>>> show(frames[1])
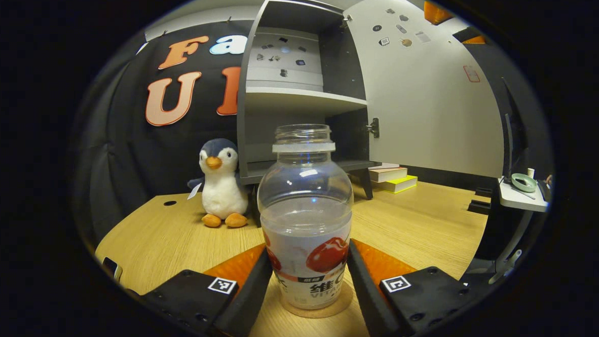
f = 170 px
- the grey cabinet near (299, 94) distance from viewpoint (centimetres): 33
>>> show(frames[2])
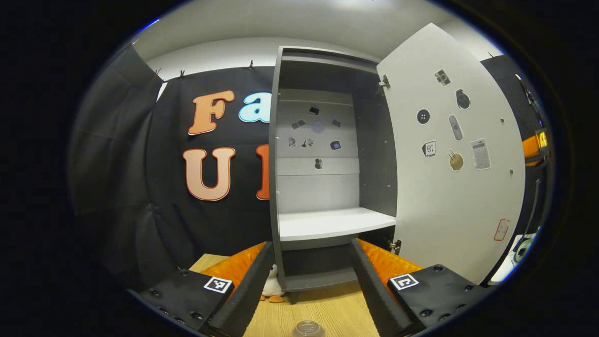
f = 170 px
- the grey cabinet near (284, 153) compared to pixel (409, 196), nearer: pixel (409, 196)
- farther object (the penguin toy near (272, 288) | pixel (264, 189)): pixel (264, 189)
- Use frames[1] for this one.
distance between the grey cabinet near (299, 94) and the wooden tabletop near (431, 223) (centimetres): 47
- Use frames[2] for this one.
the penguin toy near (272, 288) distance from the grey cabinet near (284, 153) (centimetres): 60
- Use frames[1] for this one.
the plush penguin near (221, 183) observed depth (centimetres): 36
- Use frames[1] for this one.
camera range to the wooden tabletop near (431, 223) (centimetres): 27
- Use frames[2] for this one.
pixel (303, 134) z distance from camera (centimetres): 70
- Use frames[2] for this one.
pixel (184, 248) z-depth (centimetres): 73
